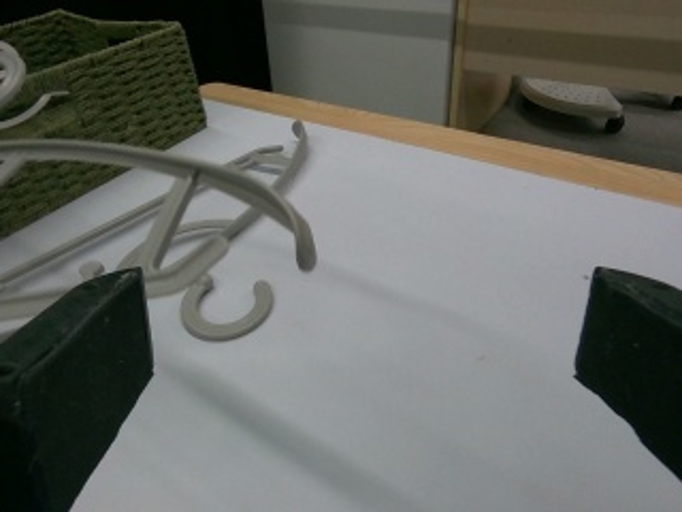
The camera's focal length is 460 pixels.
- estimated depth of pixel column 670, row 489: 21.6 centimeters
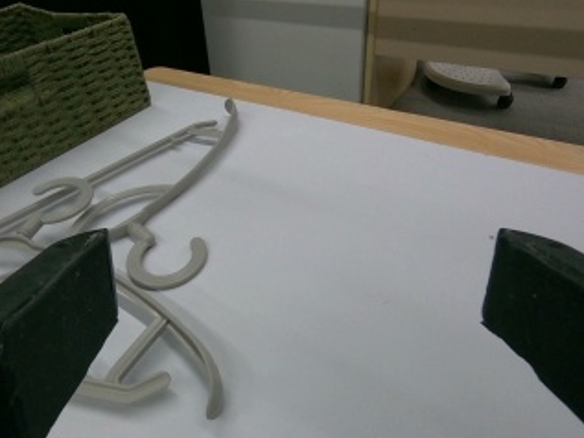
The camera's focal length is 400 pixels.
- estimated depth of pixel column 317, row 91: 161.2 centimeters
